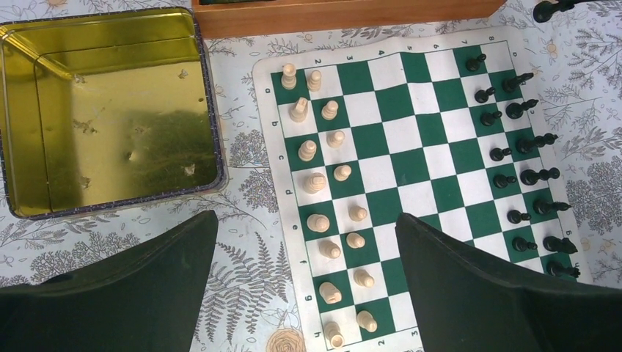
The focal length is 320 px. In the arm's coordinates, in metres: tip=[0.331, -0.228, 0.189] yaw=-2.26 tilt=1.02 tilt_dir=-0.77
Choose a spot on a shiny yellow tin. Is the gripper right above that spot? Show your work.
Shiny yellow tin: at (111, 138)
Where the gripper would land: (287, 222)
Error right in the picture ≈ -0.178 m
Error up in the picture ≈ 0.081 m
Picture right, in the arm's axes = (cos(yaw), sin(yaw)) = (cos(-2.26), sin(-2.26)) = (-0.636, -0.772)
Picture up, in the arm's axes = (-sin(yaw), cos(yaw)) = (0.772, -0.636)
Move = error right × picture right + error up × picture up = -0.178 × (-0.636, -0.772) + 0.081 × (0.772, -0.636) = (0.176, 0.086) m
Target = tip + move = (0.331, -0.228) + (0.176, 0.086) = (0.507, -0.142) m
Length of the move = √(0.176² + 0.086²) = 0.196 m
Lined up (within 0.02 m)? 0.196 ≥ 0.02, so no
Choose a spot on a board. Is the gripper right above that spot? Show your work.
Board: at (400, 83)
Where the gripper would land: (287, 222)
Error right in the picture ≈ 0.126 m
Error up in the picture ≈ 0.157 m
Picture right, in the arm's axes = (cos(yaw), sin(yaw)) = (cos(-2.26), sin(-2.26)) = (-0.636, -0.772)
Picture up, in the arm's axes = (-sin(yaw), cos(yaw)) = (0.772, -0.636)
Move = error right × picture right + error up × picture up = 0.126 × (-0.636, -0.772) + 0.157 × (0.772, -0.636) = (0.041, -0.197) m
Target = tip + move = (0.331, -0.228) + (0.041, -0.197) = (0.372, -0.425) m
Length of the move = √(0.041² + (-0.197)²) = 0.201 m
Lined up (within 0.02 m)? 0.201 ≥ 0.02, so no
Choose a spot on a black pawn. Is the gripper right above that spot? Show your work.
Black pawn: at (483, 94)
Where the gripper would land: (287, 222)
Error right in the picture ≈ 0.223 m
Error up in the picture ≈ 0.148 m
Picture right, in the arm's axes = (cos(yaw), sin(yaw)) = (cos(-2.26), sin(-2.26)) = (-0.636, -0.772)
Picture up, in the arm's axes = (-sin(yaw), cos(yaw)) = (0.772, -0.636)
Move = error right × picture right + error up × picture up = 0.223 × (-0.636, -0.772) + 0.148 × (0.772, -0.636) = (-0.028, -0.266) m
Target = tip + move = (0.331, -0.228) + (-0.028, -0.266) = (0.303, -0.494) m
Length of the move = √((-0.028)² + (-0.266)²) = 0.267 m
Lined up (within 0.02 m)? 0.267 ≥ 0.02, so no
